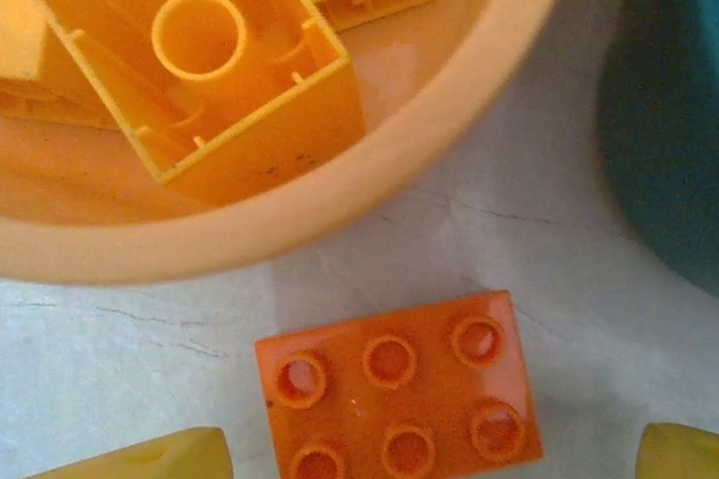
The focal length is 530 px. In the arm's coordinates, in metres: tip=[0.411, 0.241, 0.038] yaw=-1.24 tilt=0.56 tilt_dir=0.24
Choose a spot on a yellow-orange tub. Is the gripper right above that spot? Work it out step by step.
Yellow-orange tub: at (444, 146)
Going straight down, the gripper lands at: (432, 454)
Offset right in the image ≈ -0.002 m
Offset up in the image ≈ 0.042 m
Image right, in the arm's axes = (cos(yaw), sin(yaw)) = (cos(-1.24), sin(-1.24)) = (0.325, -0.946)
Image up, in the arm's axes = (-sin(yaw), cos(yaw)) = (0.946, 0.325)
Move = offset right · image right + offset up · image up = -0.002 · (0.325, -0.946) + 0.042 · (0.946, 0.325) = (0.039, 0.016) m
Target = tip + move = (0.411, 0.241) + (0.039, 0.016) = (0.450, 0.257) m
Distance to move = √(0.039² + 0.016²) = 0.042 m
Lined up (within 0.02 m)? 0.042 ≥ 0.02, so no
